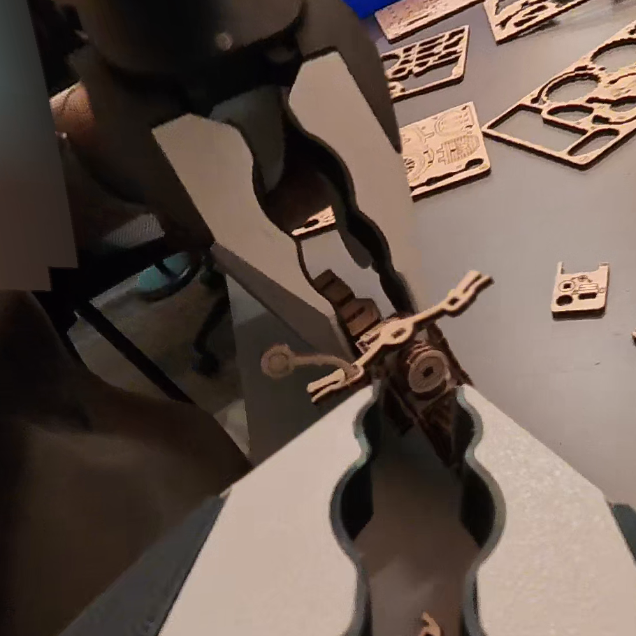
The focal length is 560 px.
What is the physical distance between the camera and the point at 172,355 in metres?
1.74

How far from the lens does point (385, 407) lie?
183mm

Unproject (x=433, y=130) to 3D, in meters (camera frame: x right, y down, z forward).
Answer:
(0.080, -0.116, 0.393)

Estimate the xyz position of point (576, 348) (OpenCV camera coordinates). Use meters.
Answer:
(0.104, 0.012, 0.213)

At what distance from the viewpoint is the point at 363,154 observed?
0.671ft

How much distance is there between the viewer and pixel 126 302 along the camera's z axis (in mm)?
2153

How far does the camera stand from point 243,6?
214 millimetres

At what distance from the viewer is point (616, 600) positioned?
0.06m

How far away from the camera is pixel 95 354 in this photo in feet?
6.18

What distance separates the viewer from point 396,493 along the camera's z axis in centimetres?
20.1

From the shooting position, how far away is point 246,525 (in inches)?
3.41
